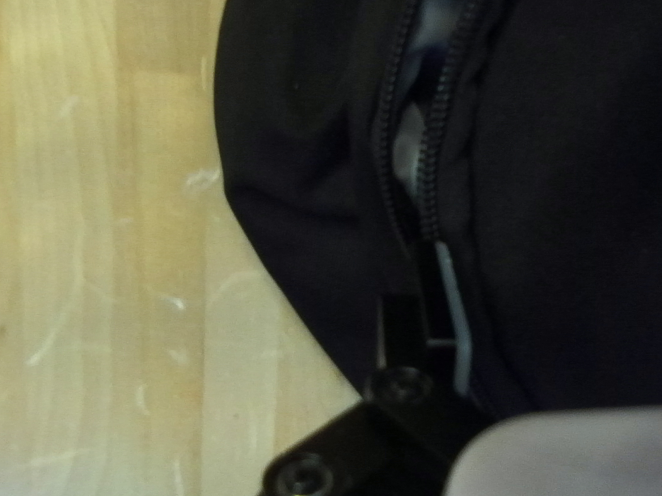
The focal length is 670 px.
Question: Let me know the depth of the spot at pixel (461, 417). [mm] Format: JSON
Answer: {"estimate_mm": 99}

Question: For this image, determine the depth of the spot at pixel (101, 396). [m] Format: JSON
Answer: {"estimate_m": 0.226}

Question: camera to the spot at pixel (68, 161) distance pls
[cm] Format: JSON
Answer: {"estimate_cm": 20.8}

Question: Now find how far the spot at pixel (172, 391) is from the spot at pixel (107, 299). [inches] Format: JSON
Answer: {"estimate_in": 1.6}

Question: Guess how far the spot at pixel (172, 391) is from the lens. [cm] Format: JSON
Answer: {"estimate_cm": 23.7}

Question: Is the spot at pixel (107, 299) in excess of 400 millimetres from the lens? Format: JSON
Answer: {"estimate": false}

